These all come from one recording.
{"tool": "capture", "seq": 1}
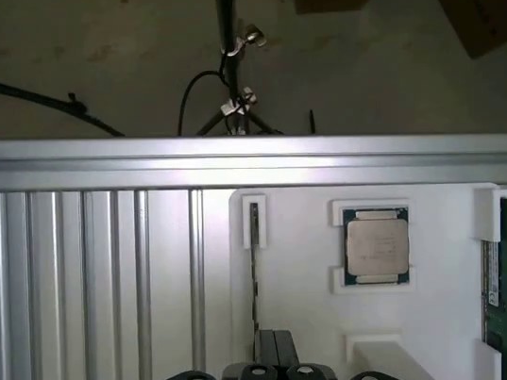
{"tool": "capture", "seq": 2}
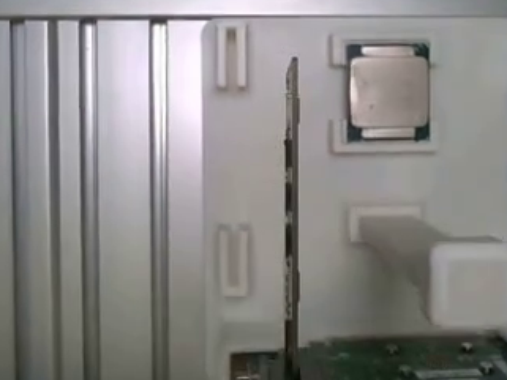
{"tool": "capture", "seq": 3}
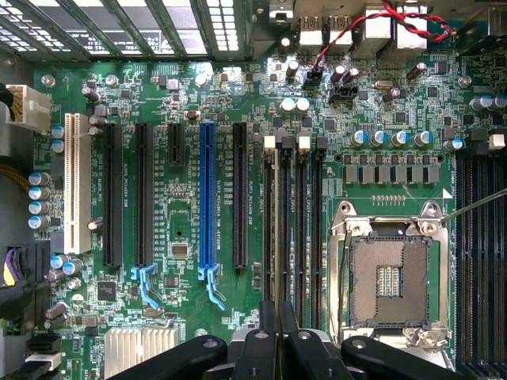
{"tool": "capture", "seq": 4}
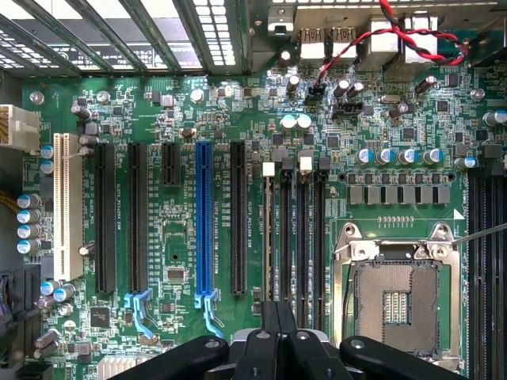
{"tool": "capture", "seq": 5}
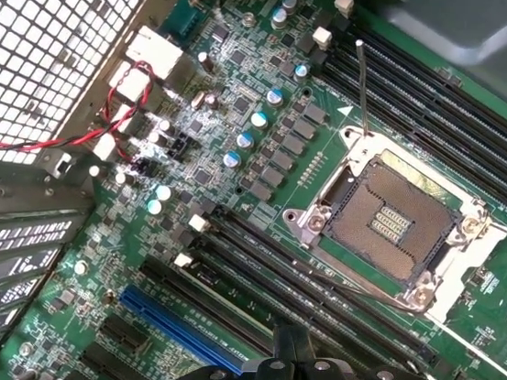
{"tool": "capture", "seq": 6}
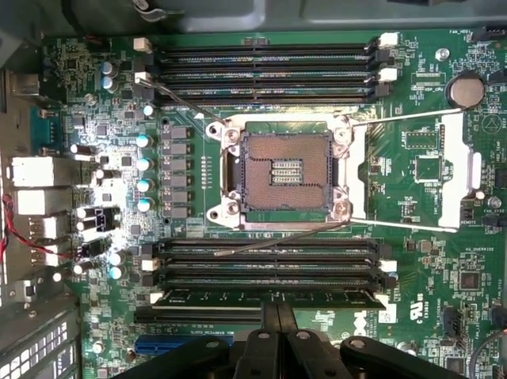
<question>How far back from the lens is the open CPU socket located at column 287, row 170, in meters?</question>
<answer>0.205</answer>
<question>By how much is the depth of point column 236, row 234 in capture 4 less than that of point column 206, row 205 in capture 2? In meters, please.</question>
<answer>0.151</answer>
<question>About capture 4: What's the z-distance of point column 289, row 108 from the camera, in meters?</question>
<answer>0.193</answer>
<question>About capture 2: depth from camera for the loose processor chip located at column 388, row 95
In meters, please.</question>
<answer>0.322</answer>
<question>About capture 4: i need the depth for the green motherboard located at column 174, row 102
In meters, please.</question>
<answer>0.194</answer>
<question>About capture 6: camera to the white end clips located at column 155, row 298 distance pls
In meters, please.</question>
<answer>0.195</answer>
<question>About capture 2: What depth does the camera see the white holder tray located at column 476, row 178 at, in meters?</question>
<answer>0.339</answer>
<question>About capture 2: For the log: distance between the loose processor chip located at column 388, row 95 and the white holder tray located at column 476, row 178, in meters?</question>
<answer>0.069</answer>
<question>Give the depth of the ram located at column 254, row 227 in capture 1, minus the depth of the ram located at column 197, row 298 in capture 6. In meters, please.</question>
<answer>0.040</answer>
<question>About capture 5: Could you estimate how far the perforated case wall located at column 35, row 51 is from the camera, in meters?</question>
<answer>0.137</answer>
